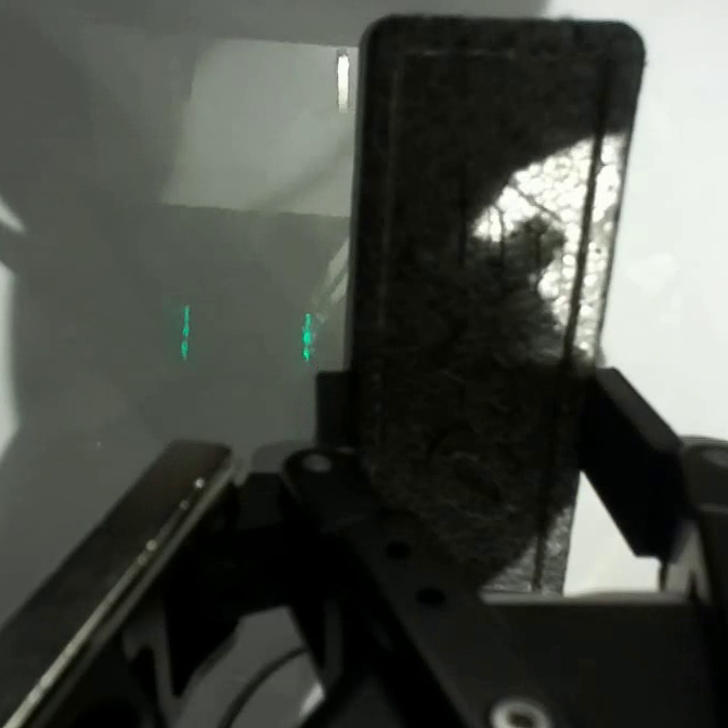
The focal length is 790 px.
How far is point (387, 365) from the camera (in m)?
0.15
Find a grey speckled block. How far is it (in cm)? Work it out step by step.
Pixel: (496, 114)
Opposite edges: (355, 296), (602, 309)
Size in the image = √((602 − 355)² + (309 − 296)²) = 247 px
Actual size ≈ 4.7 cm
Depth = focal length × actual size ÷ size in the image = 790 × 4.7 ÷ 247 = 15.0 cm
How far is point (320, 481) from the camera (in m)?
0.12
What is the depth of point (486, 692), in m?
0.07
